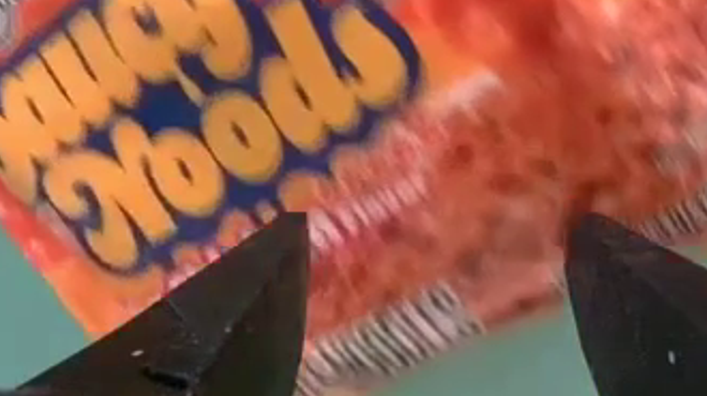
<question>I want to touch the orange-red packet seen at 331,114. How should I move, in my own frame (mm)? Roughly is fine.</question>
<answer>Travel 20 mm to the left, 20 mm up and 9 mm forward.</answer>
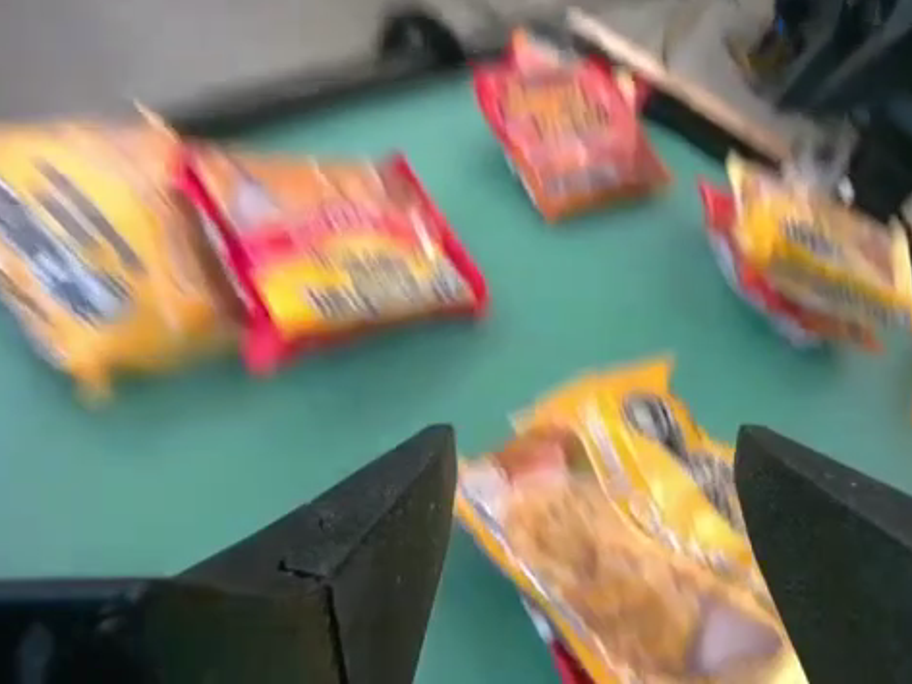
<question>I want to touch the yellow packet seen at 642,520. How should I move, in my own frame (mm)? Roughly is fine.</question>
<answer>Travel 26 mm to the right, 80 mm down and 91 mm forward.</answer>
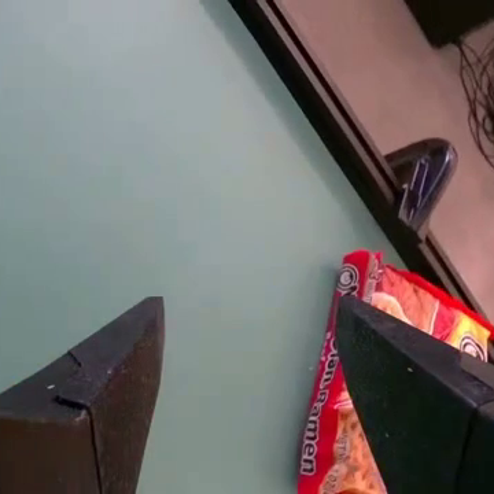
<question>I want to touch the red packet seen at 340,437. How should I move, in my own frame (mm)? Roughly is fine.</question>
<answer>Travel 44 mm to the right, 97 mm down and 66 mm forward.</answer>
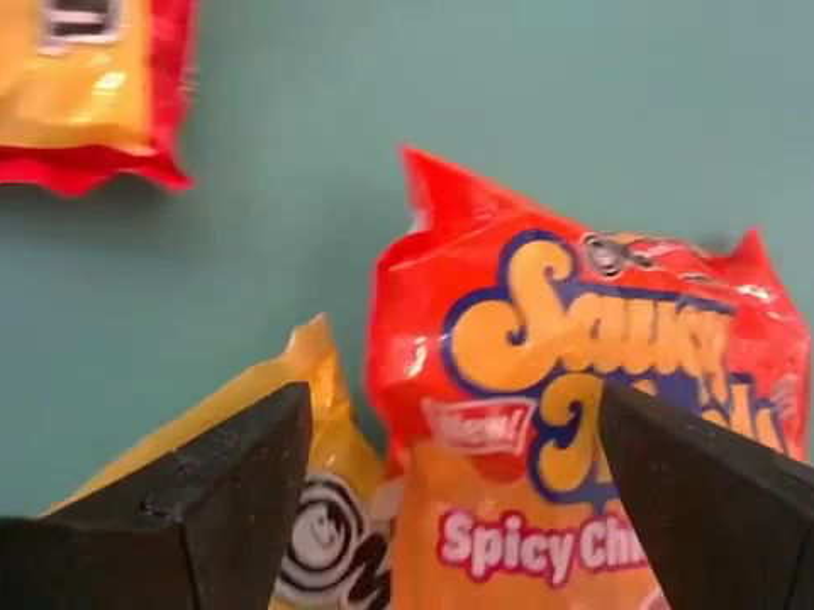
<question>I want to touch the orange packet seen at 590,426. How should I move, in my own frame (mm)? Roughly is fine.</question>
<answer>Travel 26 mm to the right, 3 mm down and 3 mm back.</answer>
